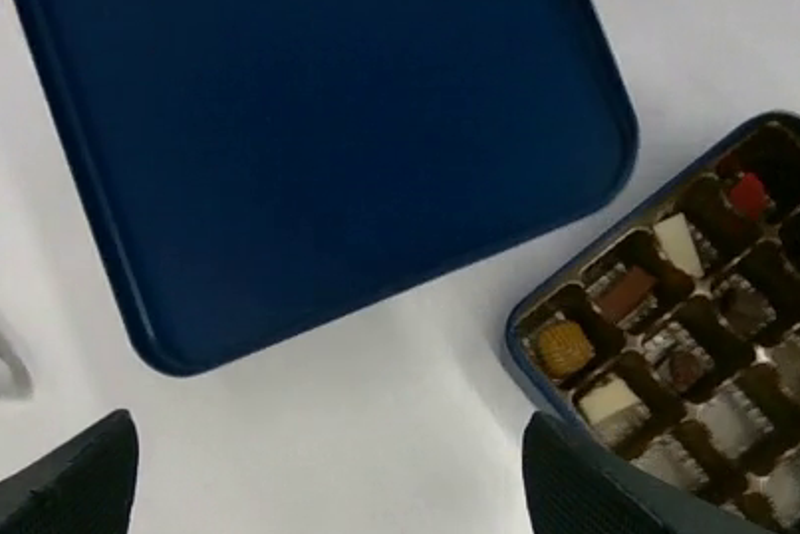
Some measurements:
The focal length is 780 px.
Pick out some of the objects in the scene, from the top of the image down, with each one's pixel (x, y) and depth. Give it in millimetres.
- chocolate candy: [747, 197]; 410 mm
- chocolate candy: [673, 235]; 404 mm
- chocolate candy: [634, 288]; 402 mm
- chocolate candy: [741, 308]; 399 mm
- chocolate candy: [562, 348]; 404 mm
- chocolate candy: [683, 368]; 397 mm
- chocolate candy: [612, 398]; 391 mm

